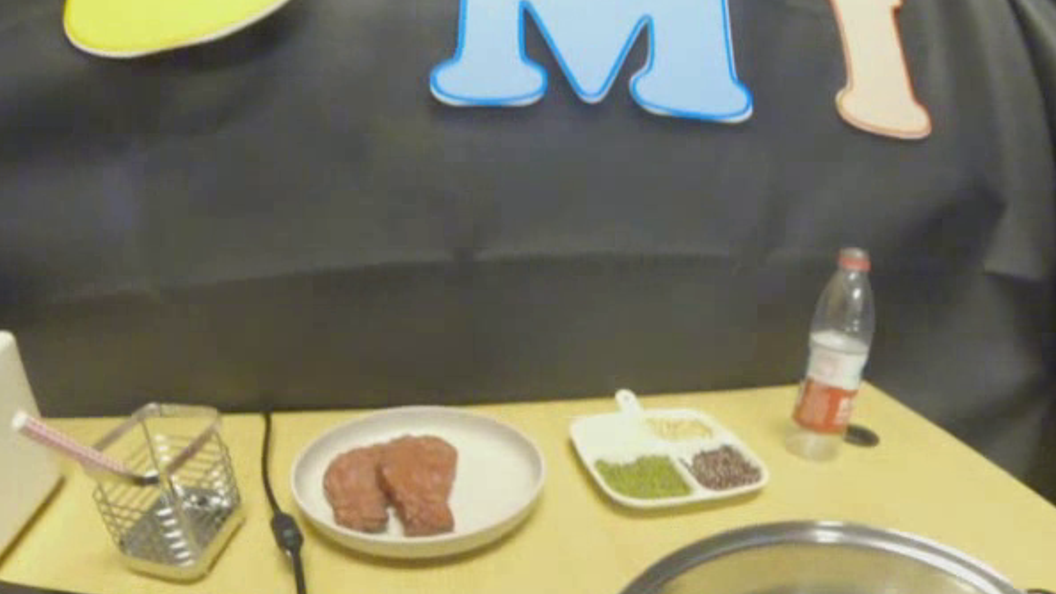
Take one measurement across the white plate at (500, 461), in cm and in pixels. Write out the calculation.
True size ~ 21.7 cm
Opposite edges: (292, 491), (544, 475)
Size in pixels = sqrt((544 - 292)**2 + (491 - 475)**2) = 253 px
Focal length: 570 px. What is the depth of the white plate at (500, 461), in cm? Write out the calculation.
Distance = focal length * true size / size in pixels = 570 * 21.7 / 253 = 48.9 cm
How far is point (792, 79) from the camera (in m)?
0.512
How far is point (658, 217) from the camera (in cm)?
56.9
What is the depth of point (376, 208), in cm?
53.7
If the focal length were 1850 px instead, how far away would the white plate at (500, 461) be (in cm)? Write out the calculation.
Distance = focal length * true size / size in pixels = 1850 * 21.7 / 253 = 158.7 cm
